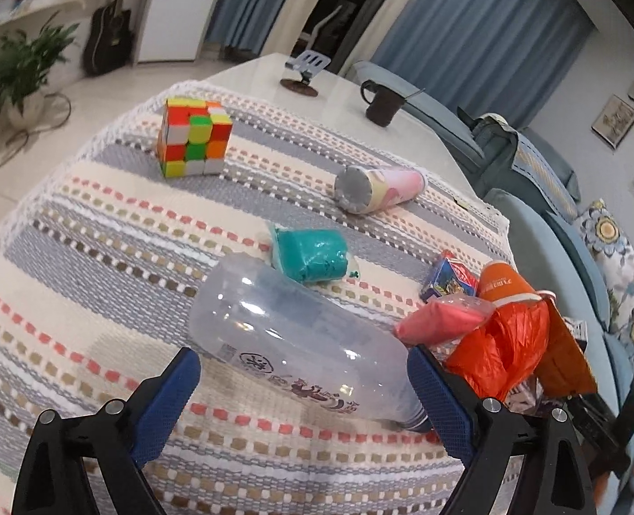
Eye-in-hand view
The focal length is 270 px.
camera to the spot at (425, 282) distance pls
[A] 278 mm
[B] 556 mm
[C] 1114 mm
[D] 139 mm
A
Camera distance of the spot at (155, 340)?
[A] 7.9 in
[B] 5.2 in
B
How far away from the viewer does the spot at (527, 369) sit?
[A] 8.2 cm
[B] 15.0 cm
B
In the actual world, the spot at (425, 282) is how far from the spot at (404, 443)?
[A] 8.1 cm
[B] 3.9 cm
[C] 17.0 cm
C
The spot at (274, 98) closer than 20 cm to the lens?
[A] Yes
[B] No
B
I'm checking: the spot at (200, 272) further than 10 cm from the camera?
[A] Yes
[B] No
A
